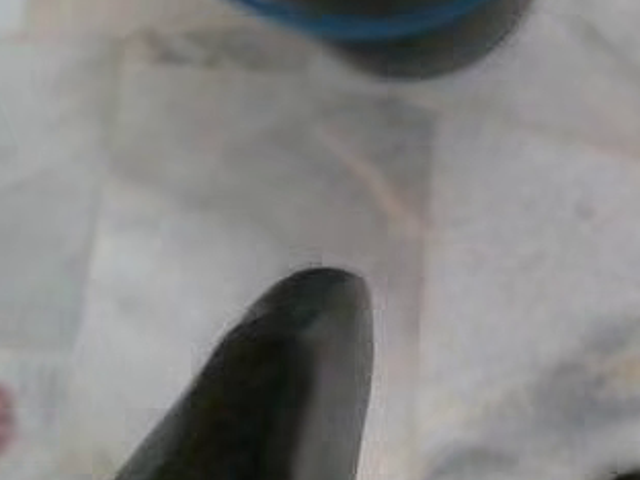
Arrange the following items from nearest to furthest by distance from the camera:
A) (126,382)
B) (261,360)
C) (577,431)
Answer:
1. (261,360)
2. (577,431)
3. (126,382)

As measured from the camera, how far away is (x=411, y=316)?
2.125 ft

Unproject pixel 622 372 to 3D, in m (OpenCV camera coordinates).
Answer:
(0.224, 0.099, 0.591)

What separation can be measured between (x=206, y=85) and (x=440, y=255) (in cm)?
25.3

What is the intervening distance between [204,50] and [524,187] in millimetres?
303

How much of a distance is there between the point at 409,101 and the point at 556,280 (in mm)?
186

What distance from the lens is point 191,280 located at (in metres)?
0.71

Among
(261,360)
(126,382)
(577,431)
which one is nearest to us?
(261,360)

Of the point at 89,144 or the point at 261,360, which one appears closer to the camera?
the point at 261,360

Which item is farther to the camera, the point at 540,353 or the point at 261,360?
the point at 540,353

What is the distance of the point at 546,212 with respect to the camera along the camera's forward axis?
623mm

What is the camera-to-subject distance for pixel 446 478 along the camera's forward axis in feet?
2.04

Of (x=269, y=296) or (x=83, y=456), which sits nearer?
(x=269, y=296)

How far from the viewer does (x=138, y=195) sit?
742mm

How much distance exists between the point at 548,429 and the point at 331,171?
26.6cm

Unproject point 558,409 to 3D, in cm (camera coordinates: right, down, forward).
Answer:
(17.9, 12.7, 60.3)

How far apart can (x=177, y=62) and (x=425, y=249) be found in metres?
0.28

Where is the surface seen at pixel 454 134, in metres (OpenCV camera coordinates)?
(0.108, -0.084, 0.654)

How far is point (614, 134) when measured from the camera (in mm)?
614

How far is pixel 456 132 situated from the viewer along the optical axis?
65.4cm

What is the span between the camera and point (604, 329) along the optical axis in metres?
0.60

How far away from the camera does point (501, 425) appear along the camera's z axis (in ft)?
2.02
